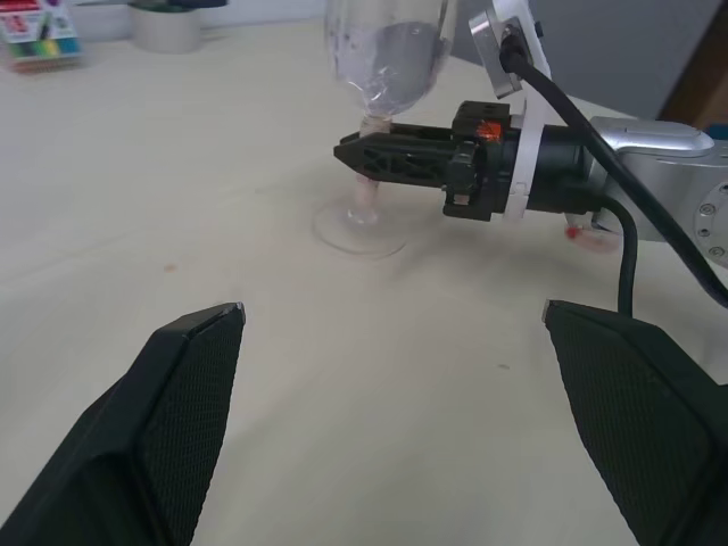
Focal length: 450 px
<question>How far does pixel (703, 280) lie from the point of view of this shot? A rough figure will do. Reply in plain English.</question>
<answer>Pixel (703, 280) appears at a camera distance of 20 cm.</answer>
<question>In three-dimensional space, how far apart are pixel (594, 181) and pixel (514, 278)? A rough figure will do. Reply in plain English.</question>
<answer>Measured in 3D, the distance from pixel (594, 181) to pixel (514, 278) is 8 cm.</answer>
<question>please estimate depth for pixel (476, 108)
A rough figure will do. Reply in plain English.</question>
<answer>In camera coordinates, pixel (476, 108) has a depth of 25 cm.</answer>
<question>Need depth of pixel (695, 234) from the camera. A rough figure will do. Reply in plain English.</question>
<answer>The depth of pixel (695, 234) is 21 cm.</answer>
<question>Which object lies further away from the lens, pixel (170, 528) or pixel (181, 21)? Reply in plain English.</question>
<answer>Given pixel (170, 528) and pixel (181, 21), the farther one from the lens is pixel (181, 21).</answer>
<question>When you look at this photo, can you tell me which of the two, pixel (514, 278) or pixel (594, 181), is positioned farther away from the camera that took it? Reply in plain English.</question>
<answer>Of pixel (514, 278) and pixel (594, 181), the camera is farther from pixel (514, 278).</answer>
